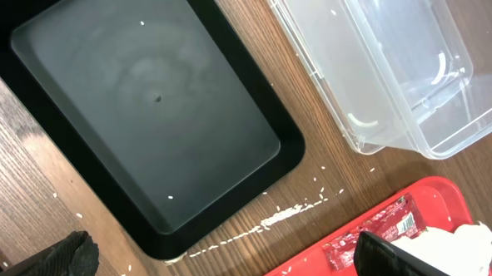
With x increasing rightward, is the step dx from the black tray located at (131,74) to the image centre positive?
Yes
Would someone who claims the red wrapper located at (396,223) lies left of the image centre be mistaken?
Yes
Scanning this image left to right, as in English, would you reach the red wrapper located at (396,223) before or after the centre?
After
